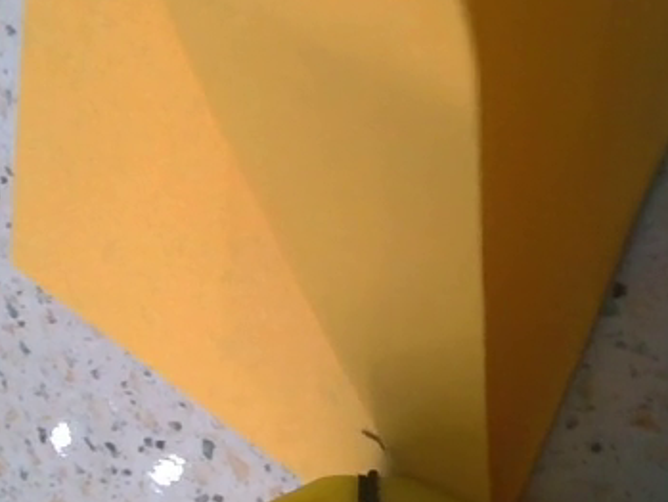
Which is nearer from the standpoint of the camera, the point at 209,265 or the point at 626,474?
the point at 626,474

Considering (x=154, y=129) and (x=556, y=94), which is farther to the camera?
(x=154, y=129)

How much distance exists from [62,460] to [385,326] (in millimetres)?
86

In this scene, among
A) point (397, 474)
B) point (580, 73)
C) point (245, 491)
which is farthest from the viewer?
point (245, 491)

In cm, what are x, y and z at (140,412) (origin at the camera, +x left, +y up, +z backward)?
(3.2, -2.7, -12.5)

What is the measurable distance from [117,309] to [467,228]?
6.6 cm

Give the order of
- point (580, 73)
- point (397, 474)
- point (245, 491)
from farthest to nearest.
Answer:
point (245, 491)
point (397, 474)
point (580, 73)

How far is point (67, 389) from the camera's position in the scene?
137mm

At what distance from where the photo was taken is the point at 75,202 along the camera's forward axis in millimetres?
121

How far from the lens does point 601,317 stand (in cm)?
7.4

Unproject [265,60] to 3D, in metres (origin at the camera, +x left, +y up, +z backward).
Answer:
(0.008, 0.023, -0.090)

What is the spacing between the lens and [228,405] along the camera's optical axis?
11.0 cm

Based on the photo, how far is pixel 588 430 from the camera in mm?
78

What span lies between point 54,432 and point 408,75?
10.3cm

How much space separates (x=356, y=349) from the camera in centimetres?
9.1

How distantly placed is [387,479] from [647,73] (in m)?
0.05

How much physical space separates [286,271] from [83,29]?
0.05 metres

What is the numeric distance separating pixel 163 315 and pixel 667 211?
7.4 cm

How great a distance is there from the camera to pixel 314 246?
9.2 centimetres

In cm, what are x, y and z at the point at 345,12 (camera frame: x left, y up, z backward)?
(-0.1, 2.6, -8.1)

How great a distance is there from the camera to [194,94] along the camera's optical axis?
0.10 meters

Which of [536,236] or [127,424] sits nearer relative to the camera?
[536,236]

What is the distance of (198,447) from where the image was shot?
118mm
